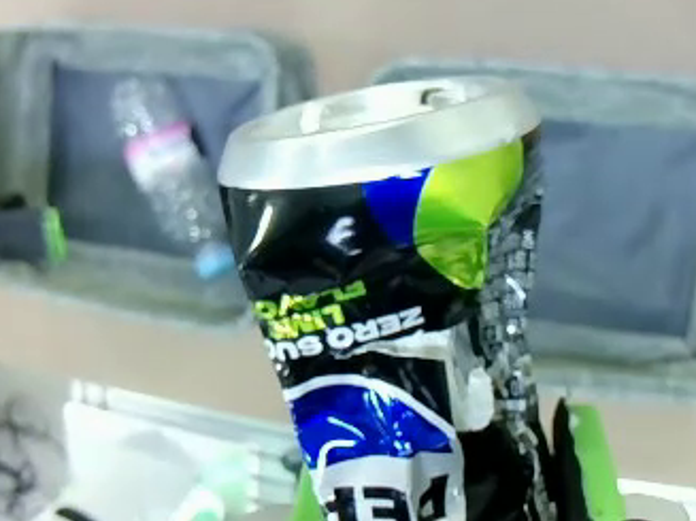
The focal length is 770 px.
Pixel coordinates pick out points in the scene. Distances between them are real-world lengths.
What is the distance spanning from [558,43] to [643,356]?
9.66 inches

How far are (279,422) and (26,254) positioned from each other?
1.222ft

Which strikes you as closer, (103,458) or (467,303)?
(467,303)

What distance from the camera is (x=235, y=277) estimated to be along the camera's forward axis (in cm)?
64.6

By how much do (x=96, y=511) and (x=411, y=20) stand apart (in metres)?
0.547

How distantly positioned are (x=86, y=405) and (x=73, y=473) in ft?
0.304

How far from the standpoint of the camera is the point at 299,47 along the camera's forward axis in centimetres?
60.4

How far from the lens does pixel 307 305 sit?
10.3 cm

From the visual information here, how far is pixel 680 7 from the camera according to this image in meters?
0.519

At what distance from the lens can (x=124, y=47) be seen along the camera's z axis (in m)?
0.634

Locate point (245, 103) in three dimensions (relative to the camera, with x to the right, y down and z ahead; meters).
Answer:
(-0.083, -0.126, 0.618)

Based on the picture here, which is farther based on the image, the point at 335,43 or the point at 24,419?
the point at 24,419

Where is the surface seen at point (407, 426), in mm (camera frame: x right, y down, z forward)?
(8, 23, 105)

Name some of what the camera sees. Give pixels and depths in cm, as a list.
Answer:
- dark multicoloured crushed can (390, 347): 10.3 cm

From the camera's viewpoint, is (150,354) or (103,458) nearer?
(150,354)

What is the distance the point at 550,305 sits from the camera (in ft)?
1.910

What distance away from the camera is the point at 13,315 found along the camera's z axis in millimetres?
735

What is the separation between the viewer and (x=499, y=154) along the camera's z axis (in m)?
0.099
